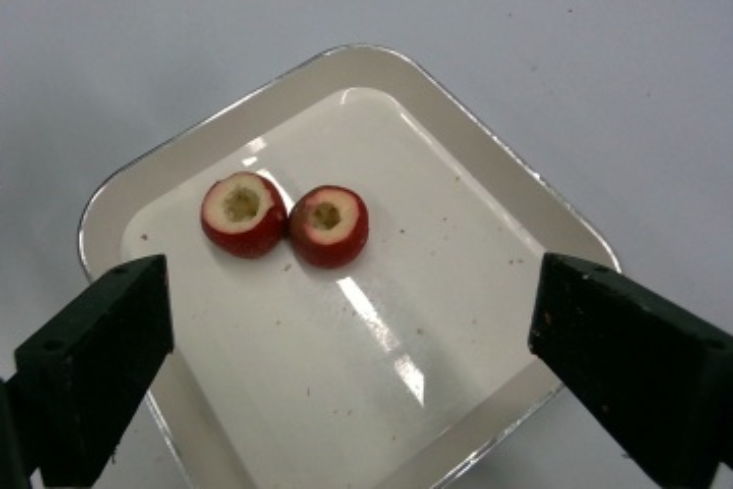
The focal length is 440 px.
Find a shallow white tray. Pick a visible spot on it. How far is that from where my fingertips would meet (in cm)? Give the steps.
Where the fingertips would meet: pixel (345, 269), depth ≈ 11.2 cm
Shallow white tray: pixel (351, 375), depth ≈ 15.0 cm
Forward = object depth − fingertip depth = 15.0 − 11.2 = 3.8 cm
Right of the fingertips ≈ 0.5 cm
Down from the fingertips ≈ 3.8 cm
Total distance = √(forward² + right² + down²) = √(3.8² + 0.5² + 3.8²) = 5.4 cm
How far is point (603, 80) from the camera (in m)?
0.19
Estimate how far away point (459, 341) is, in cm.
15.2
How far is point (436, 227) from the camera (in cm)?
16.8
